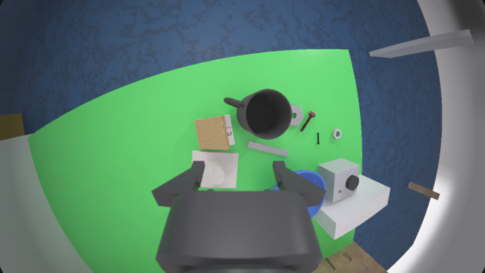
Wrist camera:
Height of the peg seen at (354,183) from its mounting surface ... 0.015 metres
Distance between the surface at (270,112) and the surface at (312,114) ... 0.108 metres
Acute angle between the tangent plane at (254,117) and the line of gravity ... 90 deg
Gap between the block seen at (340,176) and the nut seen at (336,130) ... 0.065 metres
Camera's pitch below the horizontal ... 77 deg
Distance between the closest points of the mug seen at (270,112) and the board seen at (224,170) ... 0.054 metres
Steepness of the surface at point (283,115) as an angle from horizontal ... 90 deg
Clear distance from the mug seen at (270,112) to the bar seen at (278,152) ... 0.020 metres
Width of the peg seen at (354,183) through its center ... 0.040 metres
